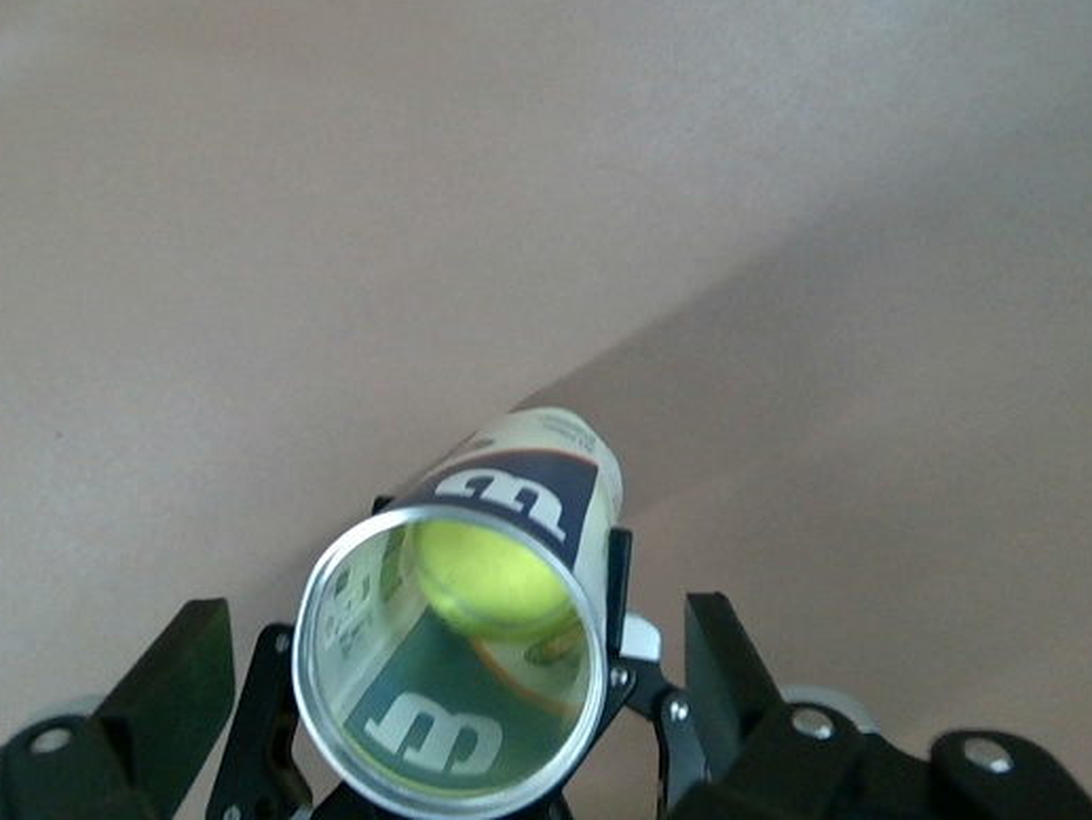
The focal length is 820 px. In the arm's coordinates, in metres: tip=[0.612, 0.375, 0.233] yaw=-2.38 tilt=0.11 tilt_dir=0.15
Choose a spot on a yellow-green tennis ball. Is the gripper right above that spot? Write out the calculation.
Yellow-green tennis ball: pixel (493, 571)
Going straight down, the gripper lands at: (482, 550)
Offset right in the picture ≈ 0.002 m
Offset up in the picture ≈ -0.006 m
Picture right, in the arm's axes = (cos(yaw), sin(yaw)) = (cos(-2.38), sin(-2.38)) = (-0.724, -0.690)
Picture up, in the arm's axes = (-sin(yaw), cos(yaw)) = (0.690, -0.724)
Move = offset right · picture right + offset up · picture up = 0.002 · (-0.724, -0.690) + (-0.006) · (0.690, -0.724) = (-0.006, 0.003) m
Goal = tip + move = (0.612, 0.375) + (-0.006, 0.003) = (0.606, 0.378) m
Distance to move = √((-0.006)² + 0.003²) = 0.007 m
Lined up (within 0.02 m)? 0.007 < 0.02, so yes
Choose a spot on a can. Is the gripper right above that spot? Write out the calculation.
Can: pixel (453, 662)
Going straight down, the gripper lands at: (482, 550)
Offset right in the picture ≈ -0.007 m
Offset up in the picture ≈ -0.026 m
Picture right, in the arm's axes = (cos(yaw), sin(yaw)) = (cos(-2.38), sin(-2.38)) = (-0.724, -0.690)
Picture up, in the arm's axes = (-sin(yaw), cos(yaw)) = (0.690, -0.724)
Move = offset right · picture right + offset up · picture up = -0.007 · (-0.724, -0.690) + (-0.026) · (0.690, -0.724) = (-0.013, 0.024) m
Goal = tip + move = (0.612, 0.375) + (-0.013, 0.024) = (0.599, 0.399) m
Distance to move = √((-0.013)² + 0.024²) = 0.027 m
Lined up (within 0.02 m)? 0.027 ≥ 0.02, so no
